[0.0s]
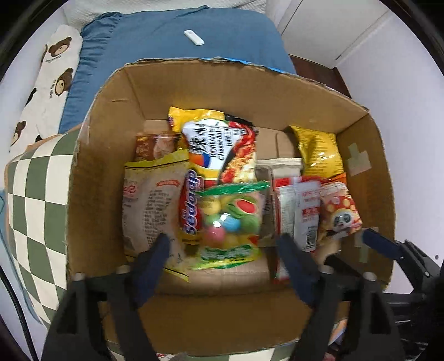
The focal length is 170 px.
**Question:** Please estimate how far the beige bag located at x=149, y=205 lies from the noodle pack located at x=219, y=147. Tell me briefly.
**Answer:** Around 9.2 centimetres.

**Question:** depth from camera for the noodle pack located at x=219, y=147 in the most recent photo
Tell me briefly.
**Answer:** Depth: 17.9 centimetres.

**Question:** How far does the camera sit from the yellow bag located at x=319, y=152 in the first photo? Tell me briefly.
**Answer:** Looks like 19.7 centimetres.

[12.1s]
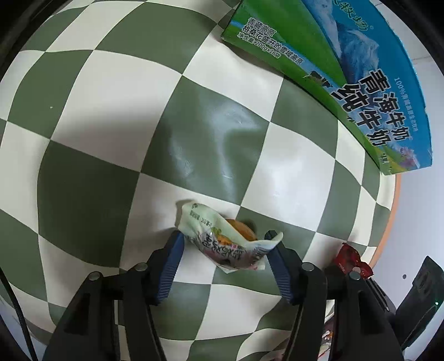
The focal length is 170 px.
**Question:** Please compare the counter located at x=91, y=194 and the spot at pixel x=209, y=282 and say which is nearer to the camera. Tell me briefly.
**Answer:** The counter located at x=91, y=194, I think.

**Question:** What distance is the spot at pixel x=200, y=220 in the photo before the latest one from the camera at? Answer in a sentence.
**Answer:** I'd estimate 15.8 centimetres.

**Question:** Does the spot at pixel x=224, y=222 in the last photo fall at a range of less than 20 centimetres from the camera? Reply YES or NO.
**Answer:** YES

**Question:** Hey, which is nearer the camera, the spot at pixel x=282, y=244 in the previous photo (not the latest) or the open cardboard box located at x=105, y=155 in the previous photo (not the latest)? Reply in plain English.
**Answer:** The spot at pixel x=282, y=244 in the previous photo (not the latest), it seems.

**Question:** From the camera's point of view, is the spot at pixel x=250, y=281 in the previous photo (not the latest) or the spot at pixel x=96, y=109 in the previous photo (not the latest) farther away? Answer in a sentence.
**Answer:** I'd go with the spot at pixel x=250, y=281 in the previous photo (not the latest).

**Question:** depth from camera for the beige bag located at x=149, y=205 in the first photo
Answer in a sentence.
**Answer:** Its depth is about 14.1 centimetres.

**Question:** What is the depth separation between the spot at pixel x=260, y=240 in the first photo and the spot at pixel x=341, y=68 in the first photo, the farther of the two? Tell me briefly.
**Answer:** By about 102.6 centimetres.

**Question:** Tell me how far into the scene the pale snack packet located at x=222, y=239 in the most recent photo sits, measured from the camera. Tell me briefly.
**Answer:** 10.0 centimetres.

